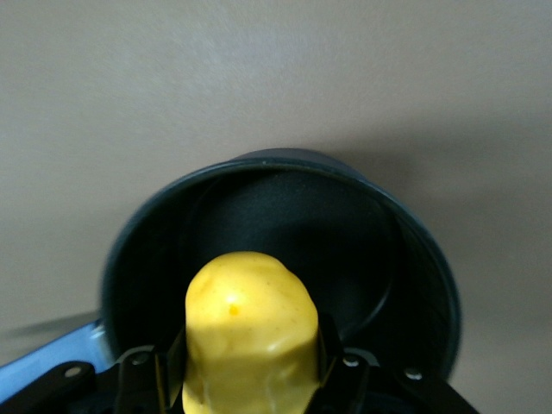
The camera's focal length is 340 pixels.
From where this photo was taken, how far away is the pot located at (x=285, y=233) (cm)? A rough figure will do. Use a full sentence.
=> The z-distance from the camera to the pot located at (x=285, y=233) is 23 cm.
Say how far the pot located at (x=285, y=233) is from the potato located at (x=250, y=336). (Unit: cm) A rough figure will do. Use a full sentence.
=> A straight line from the pot located at (x=285, y=233) to the potato located at (x=250, y=336) would be 11 cm long.
For this image, determine the depth of the potato located at (x=250, y=336). (Unit: cm) A rough figure will do. Tell me briefly.
=> The depth of the potato located at (x=250, y=336) is 13 cm.
Who is nearer to the camera, the spot at pixel (x=376, y=64) or the spot at pixel (x=108, y=197)? Use a full sentence.
=> Between the spot at pixel (x=108, y=197) and the spot at pixel (x=376, y=64), the nearer to the camera turns out to be the spot at pixel (x=376, y=64).
Report the point-to-point distance between the spot at pixel (x=191, y=223) and the spot at pixel (x=108, y=197). (Unit: cm) A rough figure will do. Use a full sentence.
=> The distance from the spot at pixel (x=191, y=223) to the spot at pixel (x=108, y=197) is 7 cm.
Could you estimate how far the spot at pixel (x=0, y=297) is from the camera (cm)? A rough figure will do. Use a full sentence.
=> The spot at pixel (x=0, y=297) is at a depth of 28 cm.
depth from camera for the spot at pixel (x=59, y=85)
(Unit: cm) A rough figure will do. Use a full sentence.
=> In this image, the depth of the spot at pixel (x=59, y=85) is roughly 23 cm.
